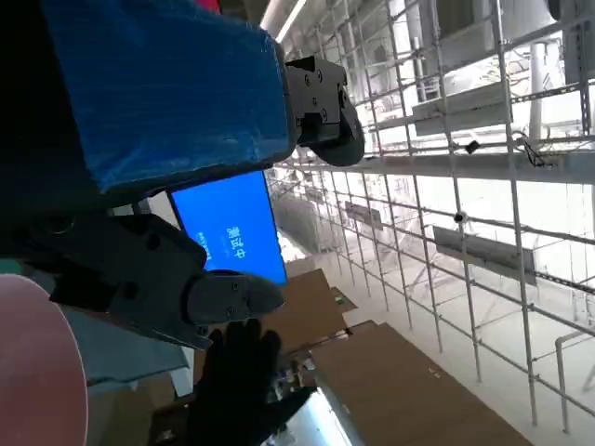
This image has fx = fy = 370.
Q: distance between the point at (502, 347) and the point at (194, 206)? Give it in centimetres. Roughly 257.4 centimetres in a straight line.
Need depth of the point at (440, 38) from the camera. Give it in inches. Close to 106.1 inches.
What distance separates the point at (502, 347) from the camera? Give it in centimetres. Roughly 271.7 centimetres from the viewpoint.
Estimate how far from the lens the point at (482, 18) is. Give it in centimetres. I'd say 231.7 centimetres.
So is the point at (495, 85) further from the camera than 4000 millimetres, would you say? nope
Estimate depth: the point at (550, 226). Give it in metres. I'd say 2.390 metres.
